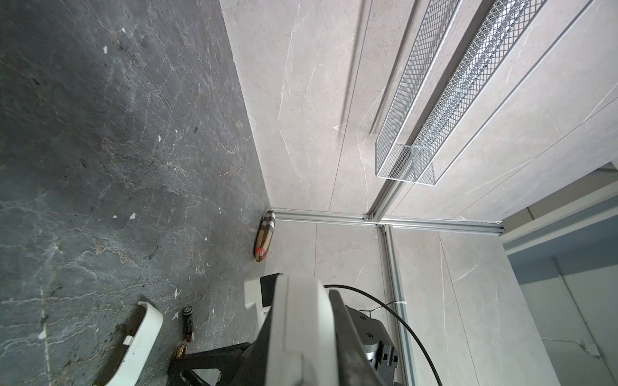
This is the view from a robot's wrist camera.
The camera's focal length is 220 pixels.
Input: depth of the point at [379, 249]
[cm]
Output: About 86.0 cm from the camera.
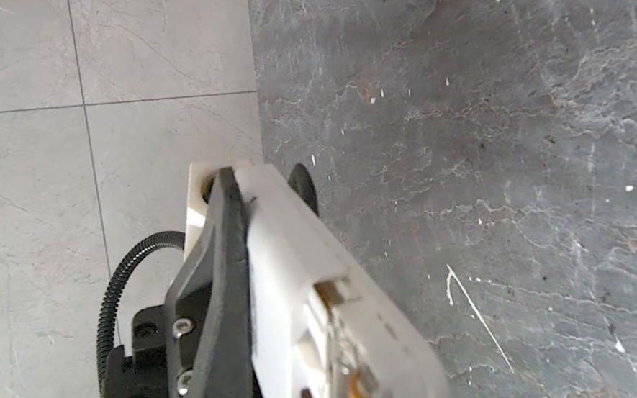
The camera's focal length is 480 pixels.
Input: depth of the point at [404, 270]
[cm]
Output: About 35.8 cm from the camera.
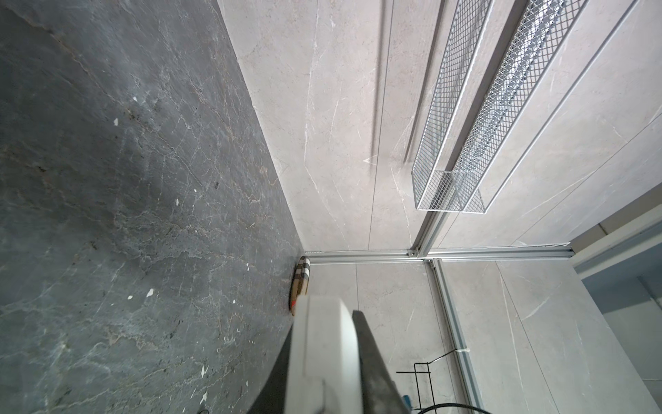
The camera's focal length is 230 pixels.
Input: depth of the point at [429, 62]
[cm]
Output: About 36.5 cm from the camera.
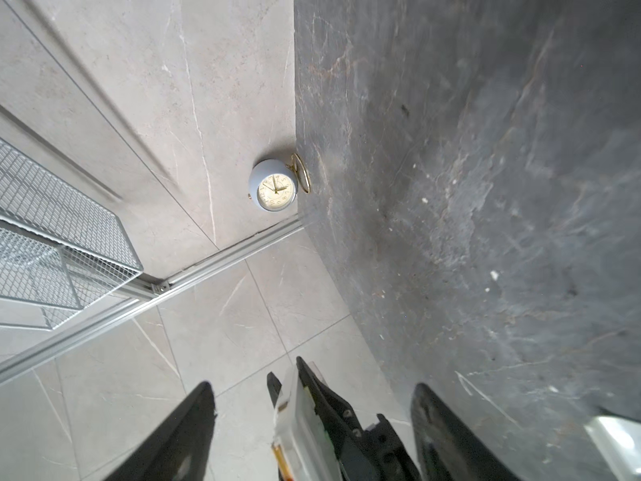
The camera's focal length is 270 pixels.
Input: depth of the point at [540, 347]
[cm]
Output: About 17.6 cm from the camera.
